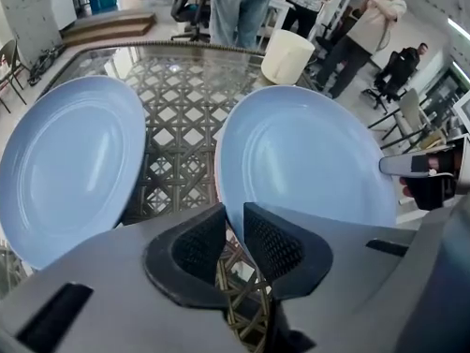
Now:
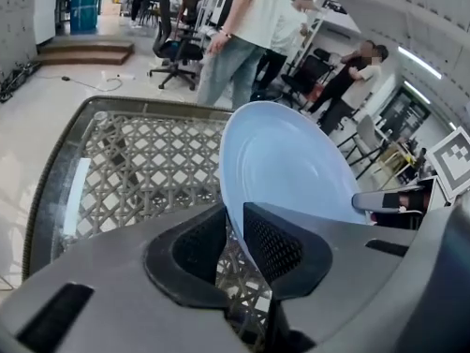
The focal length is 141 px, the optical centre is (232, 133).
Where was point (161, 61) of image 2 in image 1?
[183, 27]
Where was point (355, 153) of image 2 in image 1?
[394, 133]
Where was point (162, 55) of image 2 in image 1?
[181, 19]
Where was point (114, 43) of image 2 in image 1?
[134, 16]
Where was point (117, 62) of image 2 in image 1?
[139, 33]
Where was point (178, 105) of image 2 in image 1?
[165, 44]
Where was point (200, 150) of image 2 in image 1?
[177, 86]
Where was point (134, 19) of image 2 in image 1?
out of view
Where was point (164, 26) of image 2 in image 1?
out of view
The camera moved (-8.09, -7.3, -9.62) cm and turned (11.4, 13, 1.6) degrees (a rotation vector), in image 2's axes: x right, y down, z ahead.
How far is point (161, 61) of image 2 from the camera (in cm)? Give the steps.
Match in image 1: (183, 27)
Lens distortion: too large to triangulate
Estimated depth ≈ 195.4 cm
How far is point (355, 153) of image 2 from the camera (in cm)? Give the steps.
Match in image 1: (394, 133)
Lens distortion: too large to triangulate
Estimated depth ≈ 220.5 cm
